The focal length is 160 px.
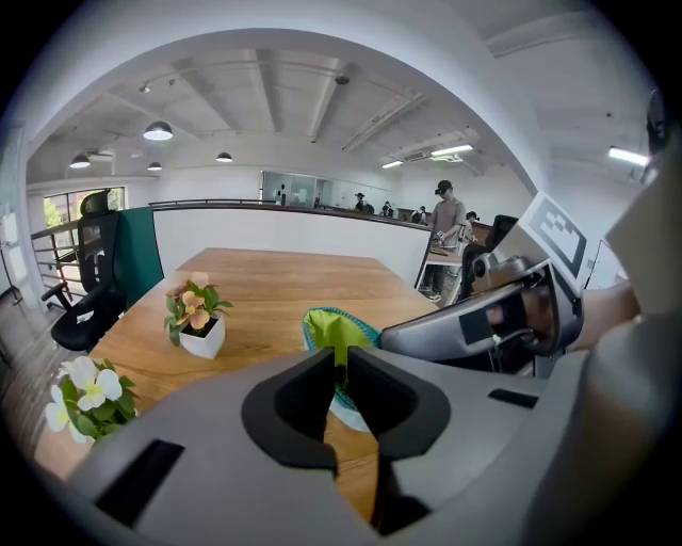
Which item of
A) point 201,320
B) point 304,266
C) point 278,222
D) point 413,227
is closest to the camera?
point 201,320

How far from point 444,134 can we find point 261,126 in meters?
5.079

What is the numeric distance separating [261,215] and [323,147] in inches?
215.54

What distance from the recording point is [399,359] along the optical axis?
0.263 ft

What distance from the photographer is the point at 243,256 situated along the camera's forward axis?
2.282 feet

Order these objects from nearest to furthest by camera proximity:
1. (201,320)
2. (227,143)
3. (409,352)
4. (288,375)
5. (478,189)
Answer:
(288,375), (409,352), (201,320), (478,189), (227,143)

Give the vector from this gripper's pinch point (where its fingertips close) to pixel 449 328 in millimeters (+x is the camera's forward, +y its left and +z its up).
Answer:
(-24, -61, 15)

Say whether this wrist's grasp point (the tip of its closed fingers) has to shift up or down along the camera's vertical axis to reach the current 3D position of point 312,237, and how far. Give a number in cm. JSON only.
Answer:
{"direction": "up", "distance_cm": 22.7}

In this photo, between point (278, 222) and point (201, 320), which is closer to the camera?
point (201, 320)

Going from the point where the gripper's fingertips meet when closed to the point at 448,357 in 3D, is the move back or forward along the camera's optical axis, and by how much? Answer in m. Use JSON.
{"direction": "back", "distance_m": 0.026}

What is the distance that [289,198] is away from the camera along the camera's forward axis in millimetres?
5185

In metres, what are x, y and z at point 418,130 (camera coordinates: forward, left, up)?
(3.033, -1.969, 3.451)

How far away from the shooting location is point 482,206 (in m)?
3.202

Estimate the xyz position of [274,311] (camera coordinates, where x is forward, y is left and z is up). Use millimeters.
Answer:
(395, 169, -113)

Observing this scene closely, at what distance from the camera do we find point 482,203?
3.184 meters

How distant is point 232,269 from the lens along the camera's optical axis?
0.561 meters

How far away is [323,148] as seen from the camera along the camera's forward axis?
184.46 inches

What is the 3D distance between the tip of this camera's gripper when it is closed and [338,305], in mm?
370

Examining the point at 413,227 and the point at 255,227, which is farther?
the point at 413,227

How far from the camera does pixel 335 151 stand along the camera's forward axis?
4815 millimetres

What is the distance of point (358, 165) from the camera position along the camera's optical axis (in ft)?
16.988

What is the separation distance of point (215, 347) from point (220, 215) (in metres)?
0.727

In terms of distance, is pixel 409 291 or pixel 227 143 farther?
pixel 227 143

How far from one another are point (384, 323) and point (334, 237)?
1.970 ft

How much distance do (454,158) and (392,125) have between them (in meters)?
1.750

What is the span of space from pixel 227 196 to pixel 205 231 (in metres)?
5.456

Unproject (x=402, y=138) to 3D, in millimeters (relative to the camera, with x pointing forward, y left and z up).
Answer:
(3637, -1779, 3700)
